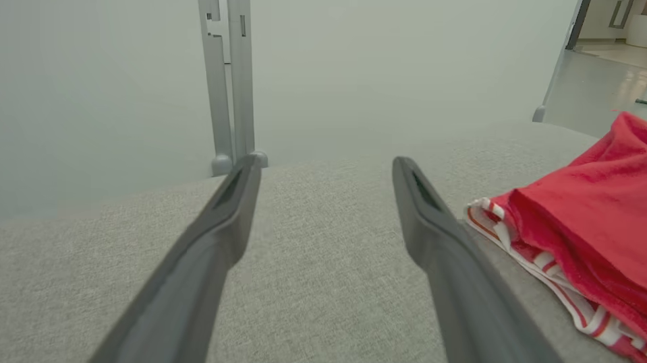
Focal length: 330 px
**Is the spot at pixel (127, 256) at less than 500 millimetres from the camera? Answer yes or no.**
Yes

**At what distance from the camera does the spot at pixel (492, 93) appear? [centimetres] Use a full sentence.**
In camera coordinates, the spot at pixel (492, 93) has a depth of 90.8 centimetres.

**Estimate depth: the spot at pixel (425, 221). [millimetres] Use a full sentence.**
Along the camera's viewing axis, the spot at pixel (425, 221) is 86 millimetres out.

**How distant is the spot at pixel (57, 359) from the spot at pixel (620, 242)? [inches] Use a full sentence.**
The direct distance between the spot at pixel (620, 242) and the spot at pixel (57, 359) works out to 13.9 inches.

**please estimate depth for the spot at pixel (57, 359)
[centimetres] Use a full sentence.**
Looking through the camera, the spot at pixel (57, 359) is about 17.6 centimetres away.

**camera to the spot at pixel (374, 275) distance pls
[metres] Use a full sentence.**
The spot at pixel (374, 275) appears at a camera distance of 0.240 metres.

